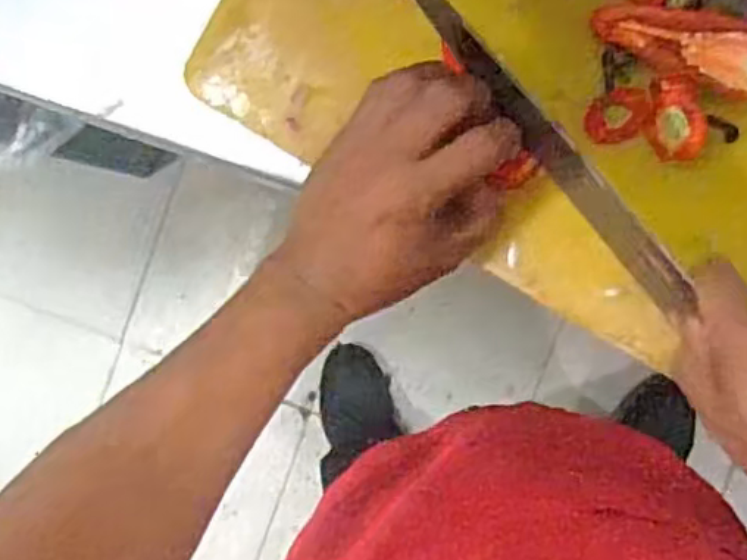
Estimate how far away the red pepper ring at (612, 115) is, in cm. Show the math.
Edges: (584, 114), (650, 114)
Real span ≈ 3.2 cm
Span in the image = 650 - 584 = 66 px
Focal length ≈ 870 px
Distance = focal length · real span / span in the image = 870 · 3.2 / 66 = 42.2 cm
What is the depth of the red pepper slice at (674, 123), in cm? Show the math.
Edges: (677, 74), (677, 163)
Real span ≈ 4.3 cm
Span in the image = 163 - 74 = 89 px
Distance = focal length · real span / span in the image = 870 · 4.3 / 89 = 42.0 cm
